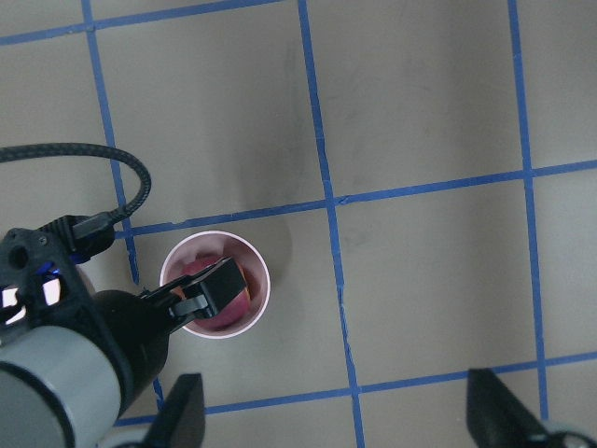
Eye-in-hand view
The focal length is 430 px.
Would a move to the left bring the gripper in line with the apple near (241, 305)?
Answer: Yes.
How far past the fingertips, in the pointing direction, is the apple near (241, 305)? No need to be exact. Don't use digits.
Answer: Thirty-three centimetres.
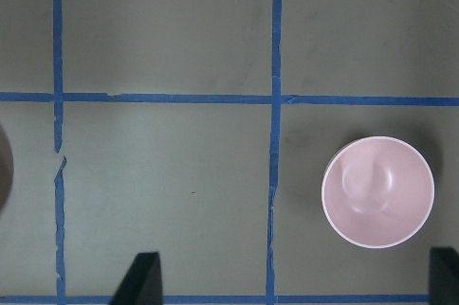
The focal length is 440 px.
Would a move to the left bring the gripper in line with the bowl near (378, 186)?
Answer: No.
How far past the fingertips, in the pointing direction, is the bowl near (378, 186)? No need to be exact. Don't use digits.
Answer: Thirty-four centimetres.
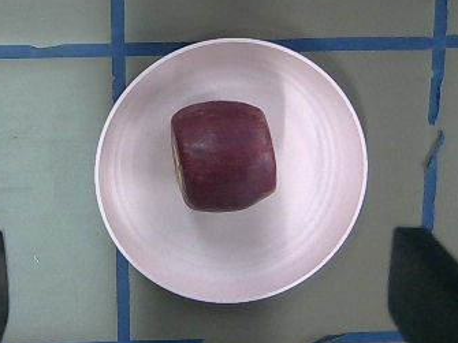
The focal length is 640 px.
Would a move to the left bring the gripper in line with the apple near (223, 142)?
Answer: No.
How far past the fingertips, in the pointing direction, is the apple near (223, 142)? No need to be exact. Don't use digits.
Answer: Twenty-four centimetres.
